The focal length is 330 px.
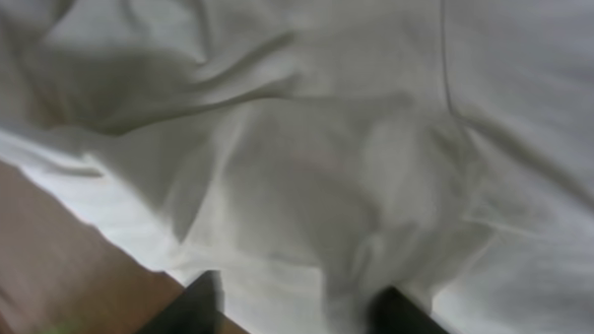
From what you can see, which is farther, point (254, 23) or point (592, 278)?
point (254, 23)

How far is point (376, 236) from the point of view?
13.6 cm

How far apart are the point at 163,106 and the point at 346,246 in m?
0.115

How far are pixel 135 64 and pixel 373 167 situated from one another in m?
0.138

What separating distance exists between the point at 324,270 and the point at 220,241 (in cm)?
4.5

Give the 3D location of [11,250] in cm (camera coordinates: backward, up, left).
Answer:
(-27.1, -7.1, 24.2)

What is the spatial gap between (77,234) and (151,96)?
0.453 feet

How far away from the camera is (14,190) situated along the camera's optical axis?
0.262m

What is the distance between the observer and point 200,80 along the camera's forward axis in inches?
6.53

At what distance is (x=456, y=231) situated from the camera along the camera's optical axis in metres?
0.133

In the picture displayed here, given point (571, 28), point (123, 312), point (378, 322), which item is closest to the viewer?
point (378, 322)

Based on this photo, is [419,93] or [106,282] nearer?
[419,93]

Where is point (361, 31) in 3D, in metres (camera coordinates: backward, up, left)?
(-0.151, 0.062, -0.030)

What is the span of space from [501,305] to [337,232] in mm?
73

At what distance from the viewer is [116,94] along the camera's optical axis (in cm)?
18.1

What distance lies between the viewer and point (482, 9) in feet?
0.444

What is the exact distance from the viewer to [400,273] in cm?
13.3

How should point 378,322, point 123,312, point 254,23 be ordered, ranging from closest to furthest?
point 378,322
point 254,23
point 123,312

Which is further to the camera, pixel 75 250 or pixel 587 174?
pixel 75 250

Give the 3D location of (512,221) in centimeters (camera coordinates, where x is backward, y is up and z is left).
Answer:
(-13.0, -2.2, -8.5)

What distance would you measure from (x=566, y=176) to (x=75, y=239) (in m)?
0.295

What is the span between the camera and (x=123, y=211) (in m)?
0.151

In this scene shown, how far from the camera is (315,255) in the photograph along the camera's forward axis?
0.445ft
